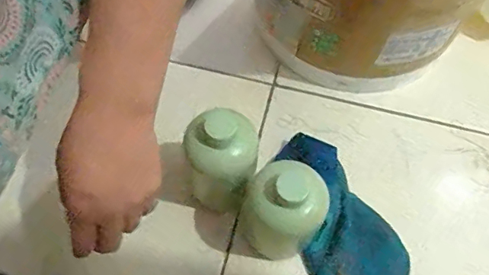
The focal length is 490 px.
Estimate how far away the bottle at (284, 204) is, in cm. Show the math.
Edges: (284, 159), (284, 259)
Real size ≈ 9.6 cm
Apparent size = 259 - 159 = 100 px
Distance = focal length * real size / apparent size = 490 * 9.6 / 100 = 47.0 cm
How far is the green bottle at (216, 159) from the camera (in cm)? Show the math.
Edges: (220, 107), (220, 213)
Real size ≈ 10.7 cm
Apparent size = 213 - 107 = 106 px
Distance = focal length * real size / apparent size = 490 * 10.7 / 106 = 49.5 cm
